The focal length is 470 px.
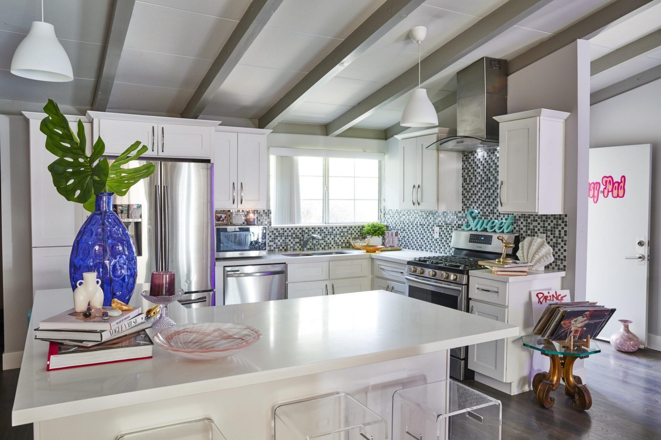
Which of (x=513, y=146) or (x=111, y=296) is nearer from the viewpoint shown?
(x=111, y=296)

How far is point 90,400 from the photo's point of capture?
48.4 inches

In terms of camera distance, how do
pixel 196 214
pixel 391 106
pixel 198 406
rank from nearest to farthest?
pixel 198 406
pixel 196 214
pixel 391 106

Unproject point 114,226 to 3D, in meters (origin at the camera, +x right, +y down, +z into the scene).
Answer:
(-0.92, 0.03, 2.02)

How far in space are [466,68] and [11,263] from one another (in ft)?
14.7

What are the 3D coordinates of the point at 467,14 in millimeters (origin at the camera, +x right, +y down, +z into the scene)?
(1030, -1542, 3566)

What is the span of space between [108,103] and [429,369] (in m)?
3.95

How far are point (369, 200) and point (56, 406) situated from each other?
17.2 ft

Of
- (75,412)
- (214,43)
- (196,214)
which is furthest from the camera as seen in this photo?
(196,214)

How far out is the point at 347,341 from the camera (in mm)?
1768

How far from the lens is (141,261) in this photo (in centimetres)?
409

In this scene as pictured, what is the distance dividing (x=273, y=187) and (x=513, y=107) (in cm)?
272

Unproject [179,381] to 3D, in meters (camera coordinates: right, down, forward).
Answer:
(-0.43, 0.46, 1.36)

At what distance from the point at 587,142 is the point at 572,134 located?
6.1 inches

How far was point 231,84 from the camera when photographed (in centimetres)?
442

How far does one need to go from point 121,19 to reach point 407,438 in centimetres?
291

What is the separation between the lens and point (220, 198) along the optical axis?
4.77 m

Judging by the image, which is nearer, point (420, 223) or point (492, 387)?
point (492, 387)

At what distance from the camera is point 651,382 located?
3.91 m

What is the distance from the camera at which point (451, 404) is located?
1.99m

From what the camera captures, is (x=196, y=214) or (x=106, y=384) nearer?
(x=106, y=384)

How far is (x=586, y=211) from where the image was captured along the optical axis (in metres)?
3.82

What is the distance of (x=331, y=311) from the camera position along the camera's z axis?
2.26 m
